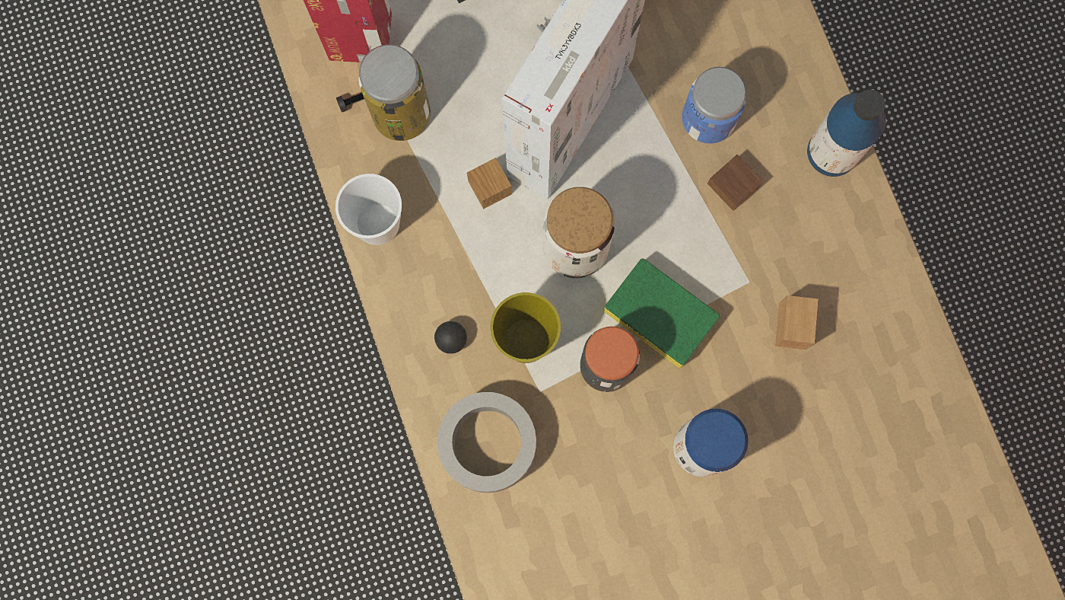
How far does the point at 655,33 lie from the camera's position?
1.542 m

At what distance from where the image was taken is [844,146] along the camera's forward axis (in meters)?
1.402

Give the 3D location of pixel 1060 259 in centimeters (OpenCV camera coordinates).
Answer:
(101.1, -7.8, 245.3)

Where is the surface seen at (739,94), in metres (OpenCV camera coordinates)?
(0.230, -0.228, 1.428)

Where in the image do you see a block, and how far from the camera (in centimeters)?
(489, 183), 146.9 centimeters

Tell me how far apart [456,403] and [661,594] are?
1.020ft

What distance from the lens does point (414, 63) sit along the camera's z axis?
1.384m

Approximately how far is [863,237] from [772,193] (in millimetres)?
117

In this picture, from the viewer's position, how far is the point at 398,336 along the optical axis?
1.476 meters

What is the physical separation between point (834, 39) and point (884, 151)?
247 mm

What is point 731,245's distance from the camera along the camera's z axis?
1.495 meters

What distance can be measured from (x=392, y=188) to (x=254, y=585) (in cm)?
118.0

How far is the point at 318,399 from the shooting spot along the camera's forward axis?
240.7 centimetres

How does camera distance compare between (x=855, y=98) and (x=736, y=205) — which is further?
(x=736, y=205)

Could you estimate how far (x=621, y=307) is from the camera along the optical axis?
1449mm

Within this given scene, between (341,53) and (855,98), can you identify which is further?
(341,53)

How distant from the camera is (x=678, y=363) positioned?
1.446 metres

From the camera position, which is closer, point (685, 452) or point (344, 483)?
point (685, 452)
